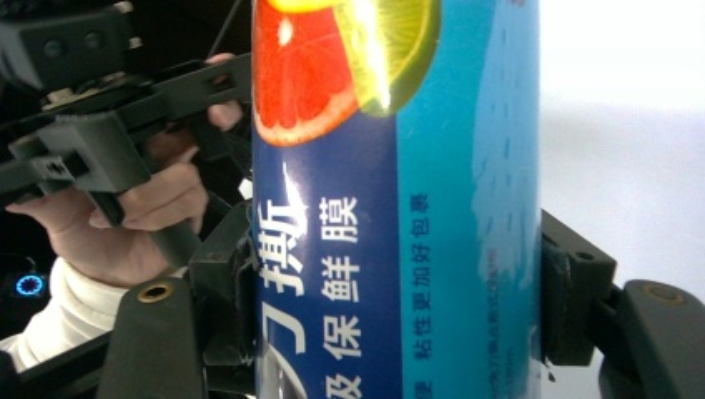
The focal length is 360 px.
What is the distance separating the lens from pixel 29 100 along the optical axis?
0.174 meters

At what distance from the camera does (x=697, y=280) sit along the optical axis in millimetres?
138

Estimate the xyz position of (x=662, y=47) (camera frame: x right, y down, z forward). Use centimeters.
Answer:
(14.9, -7.3, 17.2)

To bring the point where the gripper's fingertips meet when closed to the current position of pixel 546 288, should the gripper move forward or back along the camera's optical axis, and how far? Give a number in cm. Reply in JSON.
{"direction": "back", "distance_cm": 3.7}

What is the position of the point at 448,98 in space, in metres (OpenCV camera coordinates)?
(0.015, -0.016, 0.058)

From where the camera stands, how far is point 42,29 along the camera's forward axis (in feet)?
0.551

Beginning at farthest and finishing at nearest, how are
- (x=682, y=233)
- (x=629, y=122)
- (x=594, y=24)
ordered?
(x=594, y=24) → (x=629, y=122) → (x=682, y=233)

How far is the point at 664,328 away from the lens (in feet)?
0.187

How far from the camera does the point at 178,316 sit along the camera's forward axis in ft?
0.202

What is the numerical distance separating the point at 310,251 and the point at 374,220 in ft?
0.043

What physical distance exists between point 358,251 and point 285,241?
0.047ft

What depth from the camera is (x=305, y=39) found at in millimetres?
61

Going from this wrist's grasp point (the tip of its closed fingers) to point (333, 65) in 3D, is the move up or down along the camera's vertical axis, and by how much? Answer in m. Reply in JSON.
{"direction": "up", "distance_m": 0.029}

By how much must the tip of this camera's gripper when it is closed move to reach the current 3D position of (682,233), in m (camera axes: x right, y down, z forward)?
(0.125, 0.007, 0.033)

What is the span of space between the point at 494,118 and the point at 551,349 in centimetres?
5.0

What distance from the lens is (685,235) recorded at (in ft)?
0.475

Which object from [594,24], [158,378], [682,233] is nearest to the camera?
[158,378]

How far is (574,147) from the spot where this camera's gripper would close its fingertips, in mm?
135

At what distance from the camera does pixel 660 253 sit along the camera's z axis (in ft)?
0.487

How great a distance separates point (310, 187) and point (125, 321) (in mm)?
39

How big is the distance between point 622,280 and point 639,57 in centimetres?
11.1

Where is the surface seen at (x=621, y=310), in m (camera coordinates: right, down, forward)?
(0.049, 0.020, 0.065)

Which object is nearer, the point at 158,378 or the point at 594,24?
the point at 158,378

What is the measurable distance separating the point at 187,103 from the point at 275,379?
16.3 centimetres

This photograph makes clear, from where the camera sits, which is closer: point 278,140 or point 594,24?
point 278,140

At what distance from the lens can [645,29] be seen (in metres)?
0.180

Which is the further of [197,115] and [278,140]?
[197,115]
